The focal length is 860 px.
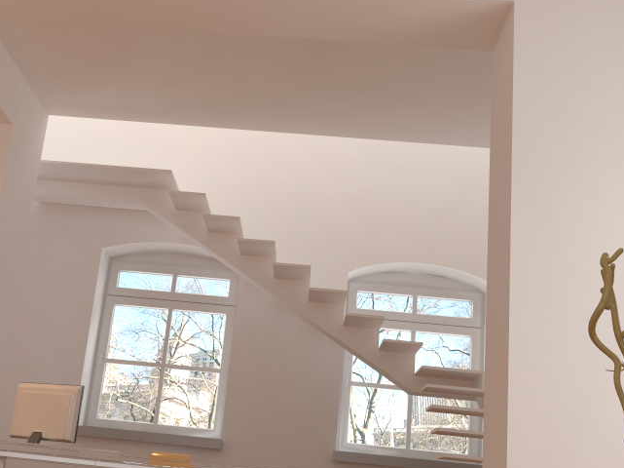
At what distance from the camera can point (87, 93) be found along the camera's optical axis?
654cm

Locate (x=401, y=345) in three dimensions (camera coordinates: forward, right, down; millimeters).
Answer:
(6715, 688, 860)

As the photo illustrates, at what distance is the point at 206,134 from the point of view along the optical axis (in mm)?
8289

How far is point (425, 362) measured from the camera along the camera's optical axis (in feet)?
32.1

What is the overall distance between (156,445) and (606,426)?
184 inches

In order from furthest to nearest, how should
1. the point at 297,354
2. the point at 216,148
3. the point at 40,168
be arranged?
the point at 216,148 → the point at 297,354 → the point at 40,168

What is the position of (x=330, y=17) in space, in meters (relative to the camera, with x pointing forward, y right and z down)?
(4.50, 0.10, -1.13)

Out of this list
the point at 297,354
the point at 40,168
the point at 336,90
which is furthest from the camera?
the point at 297,354

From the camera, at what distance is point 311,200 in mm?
8111

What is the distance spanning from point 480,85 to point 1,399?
192 inches

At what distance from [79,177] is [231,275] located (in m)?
1.77

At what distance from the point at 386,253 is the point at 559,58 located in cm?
397

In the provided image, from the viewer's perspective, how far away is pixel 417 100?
20.5 feet

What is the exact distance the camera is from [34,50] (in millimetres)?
5936

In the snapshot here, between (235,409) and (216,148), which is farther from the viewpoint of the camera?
(216,148)

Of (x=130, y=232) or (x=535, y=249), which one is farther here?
(x=130, y=232)

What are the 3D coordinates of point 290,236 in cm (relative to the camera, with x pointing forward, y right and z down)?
(801, -20, 2)

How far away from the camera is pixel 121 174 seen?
7113 mm

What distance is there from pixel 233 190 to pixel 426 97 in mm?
2542

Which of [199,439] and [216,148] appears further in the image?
[216,148]

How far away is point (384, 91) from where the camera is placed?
615 centimetres

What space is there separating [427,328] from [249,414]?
186cm

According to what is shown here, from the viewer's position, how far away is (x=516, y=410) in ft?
12.1
